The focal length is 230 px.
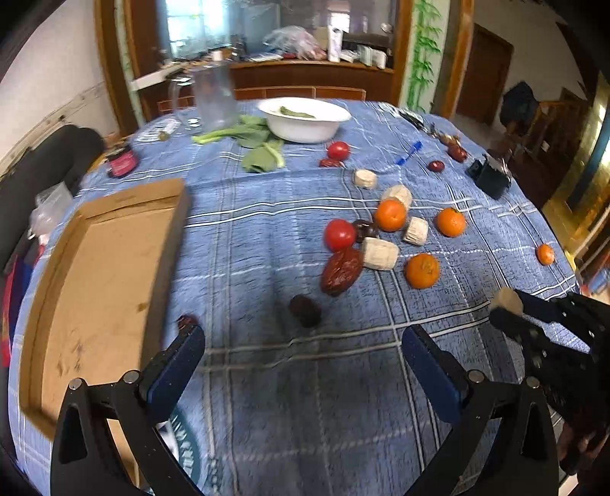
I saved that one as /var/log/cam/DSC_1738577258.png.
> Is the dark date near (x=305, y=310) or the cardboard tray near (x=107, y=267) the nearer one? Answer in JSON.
{"result": "dark date"}
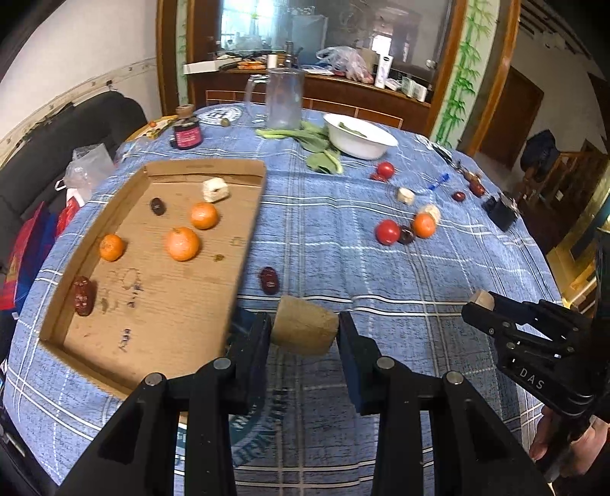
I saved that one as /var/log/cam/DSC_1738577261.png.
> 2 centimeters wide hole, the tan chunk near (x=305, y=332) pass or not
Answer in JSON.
{"result": false}
